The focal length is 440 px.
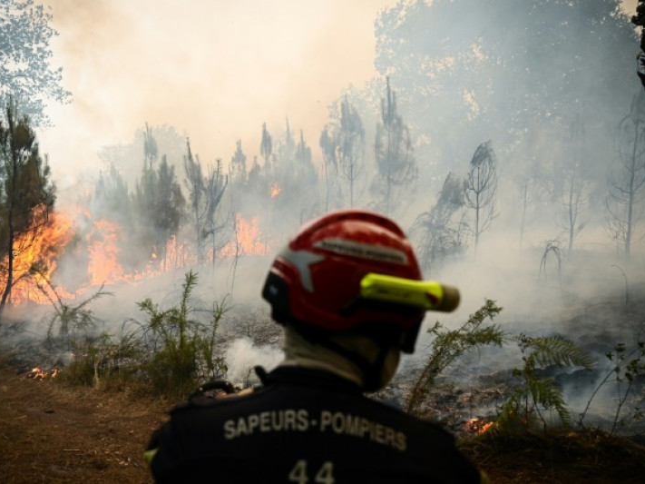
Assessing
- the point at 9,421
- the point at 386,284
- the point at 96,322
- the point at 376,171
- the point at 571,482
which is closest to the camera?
the point at 386,284

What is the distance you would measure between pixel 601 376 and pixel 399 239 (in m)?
8.68

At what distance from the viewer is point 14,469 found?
4.21 m

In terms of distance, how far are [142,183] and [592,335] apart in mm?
25135

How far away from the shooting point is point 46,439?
5121 mm

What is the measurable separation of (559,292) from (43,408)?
15.4m

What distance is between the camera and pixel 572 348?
14.7 feet

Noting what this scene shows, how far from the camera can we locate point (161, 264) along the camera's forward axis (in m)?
26.7

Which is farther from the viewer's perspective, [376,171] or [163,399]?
[376,171]

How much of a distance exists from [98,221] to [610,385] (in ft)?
85.9

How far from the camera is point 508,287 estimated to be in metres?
17.1

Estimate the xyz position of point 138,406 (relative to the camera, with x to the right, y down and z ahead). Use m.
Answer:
(-2.85, 2.54, 6.78)

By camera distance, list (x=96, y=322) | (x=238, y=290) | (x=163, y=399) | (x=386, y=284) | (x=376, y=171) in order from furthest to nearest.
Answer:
(x=376, y=171)
(x=238, y=290)
(x=96, y=322)
(x=163, y=399)
(x=386, y=284)

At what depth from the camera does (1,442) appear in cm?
475

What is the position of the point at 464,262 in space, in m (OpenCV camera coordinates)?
(6.55, 0.95, 20.34)

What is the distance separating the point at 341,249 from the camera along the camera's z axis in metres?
1.52

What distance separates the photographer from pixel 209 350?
278 inches

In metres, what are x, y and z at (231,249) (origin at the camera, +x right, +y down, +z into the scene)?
(-5.91, 0.46, 28.62)

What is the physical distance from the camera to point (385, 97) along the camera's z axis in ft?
162

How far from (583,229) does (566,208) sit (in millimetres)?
2762

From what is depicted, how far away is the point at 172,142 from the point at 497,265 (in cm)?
5597

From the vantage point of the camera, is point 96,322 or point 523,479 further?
point 96,322

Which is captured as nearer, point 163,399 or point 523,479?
point 523,479
